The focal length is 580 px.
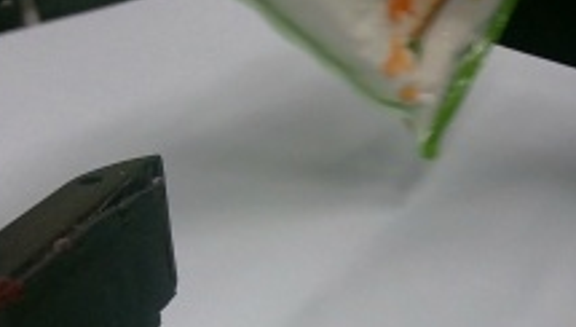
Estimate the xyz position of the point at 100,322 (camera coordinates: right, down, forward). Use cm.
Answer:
(-2.1, 1.9, 7.4)

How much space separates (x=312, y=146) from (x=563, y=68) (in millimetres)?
256

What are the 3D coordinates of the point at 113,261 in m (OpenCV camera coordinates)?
(-0.021, 0.012, 0.076)

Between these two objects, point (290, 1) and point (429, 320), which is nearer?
point (290, 1)

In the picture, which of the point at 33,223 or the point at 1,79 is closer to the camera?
the point at 33,223

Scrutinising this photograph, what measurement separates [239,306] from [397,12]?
0.15 meters

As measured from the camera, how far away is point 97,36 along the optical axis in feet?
1.75

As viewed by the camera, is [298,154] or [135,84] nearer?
[298,154]

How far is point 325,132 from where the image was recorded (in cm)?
40.2

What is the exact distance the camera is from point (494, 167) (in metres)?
0.36

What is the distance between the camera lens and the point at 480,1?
0.29m

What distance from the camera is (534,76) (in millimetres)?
469

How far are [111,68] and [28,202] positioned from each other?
0.17 metres

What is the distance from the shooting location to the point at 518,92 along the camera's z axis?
1.462ft

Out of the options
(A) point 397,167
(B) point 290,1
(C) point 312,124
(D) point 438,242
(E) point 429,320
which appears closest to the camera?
(B) point 290,1

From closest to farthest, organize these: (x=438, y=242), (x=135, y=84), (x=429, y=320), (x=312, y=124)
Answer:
(x=429, y=320)
(x=438, y=242)
(x=312, y=124)
(x=135, y=84)

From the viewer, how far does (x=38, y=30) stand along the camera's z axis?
1.775ft

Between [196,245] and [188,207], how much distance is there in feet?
0.11

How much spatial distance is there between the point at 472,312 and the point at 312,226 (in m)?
0.10

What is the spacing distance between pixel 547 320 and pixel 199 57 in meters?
0.35

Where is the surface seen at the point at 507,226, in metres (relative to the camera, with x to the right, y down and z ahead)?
(0.125, 0.036, 0.316)

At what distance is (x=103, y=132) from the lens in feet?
1.33

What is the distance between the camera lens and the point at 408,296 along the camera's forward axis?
0.913ft
